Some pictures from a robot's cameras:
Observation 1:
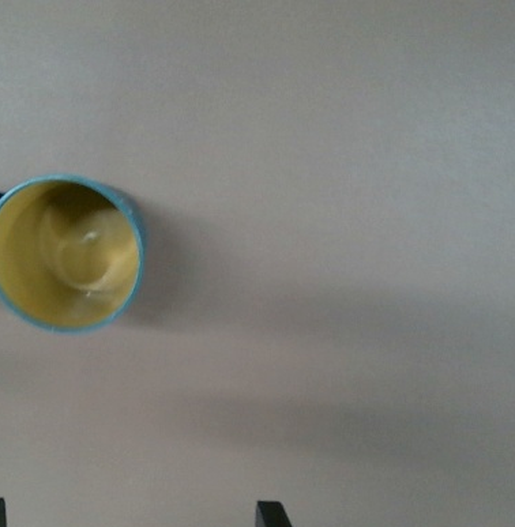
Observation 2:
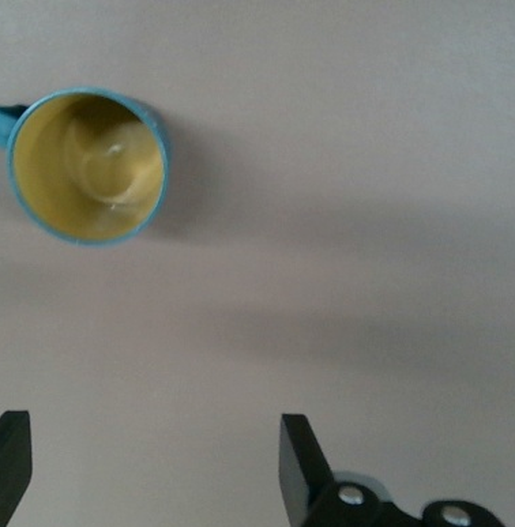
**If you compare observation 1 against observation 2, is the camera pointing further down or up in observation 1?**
up

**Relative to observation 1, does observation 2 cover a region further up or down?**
down

